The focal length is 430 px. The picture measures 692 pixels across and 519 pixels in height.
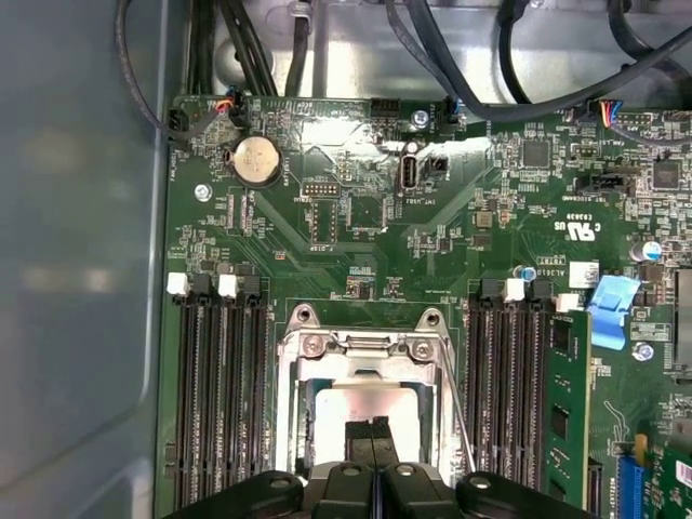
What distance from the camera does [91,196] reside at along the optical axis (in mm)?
138

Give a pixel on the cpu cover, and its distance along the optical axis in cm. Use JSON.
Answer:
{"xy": [362, 346], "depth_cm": 18.1}

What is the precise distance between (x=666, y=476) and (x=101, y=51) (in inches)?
9.99

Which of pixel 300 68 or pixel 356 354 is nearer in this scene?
pixel 356 354

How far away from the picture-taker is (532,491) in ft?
0.327

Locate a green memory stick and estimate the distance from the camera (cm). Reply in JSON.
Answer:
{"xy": [563, 400], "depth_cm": 16.6}

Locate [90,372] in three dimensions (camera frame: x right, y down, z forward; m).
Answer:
(-0.084, 0.036, 0.140)

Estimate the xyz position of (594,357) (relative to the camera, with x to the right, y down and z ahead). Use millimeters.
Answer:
(109, 41, 186)

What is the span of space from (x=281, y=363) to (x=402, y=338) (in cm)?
5.3

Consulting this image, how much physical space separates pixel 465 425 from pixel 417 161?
113 millimetres

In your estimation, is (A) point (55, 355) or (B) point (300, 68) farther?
(B) point (300, 68)

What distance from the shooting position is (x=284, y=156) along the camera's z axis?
0.621 ft

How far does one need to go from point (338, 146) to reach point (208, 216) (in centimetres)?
6.5

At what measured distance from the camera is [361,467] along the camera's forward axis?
0.362 feet

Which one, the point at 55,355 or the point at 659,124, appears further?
the point at 659,124

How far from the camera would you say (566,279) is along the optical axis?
18.7cm

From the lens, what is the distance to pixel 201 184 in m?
0.189

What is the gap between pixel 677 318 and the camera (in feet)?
0.611

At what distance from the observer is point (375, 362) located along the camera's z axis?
179mm
